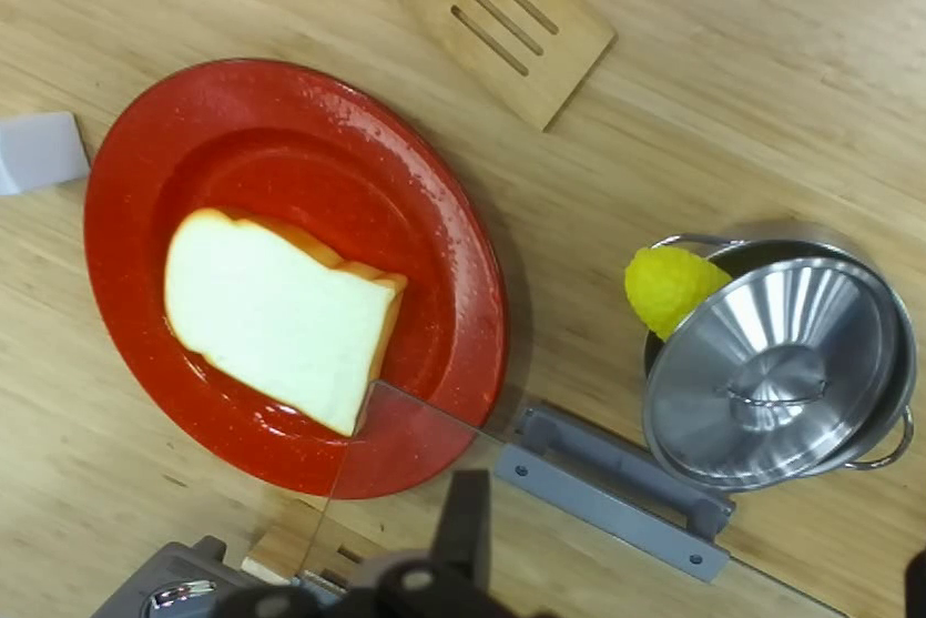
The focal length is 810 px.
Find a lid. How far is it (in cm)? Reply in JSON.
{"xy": [774, 364], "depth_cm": 35.0}
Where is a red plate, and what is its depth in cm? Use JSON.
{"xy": [252, 137], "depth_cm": 44.0}
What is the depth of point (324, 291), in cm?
44.8
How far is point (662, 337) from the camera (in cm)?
33.9
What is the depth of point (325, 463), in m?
0.51
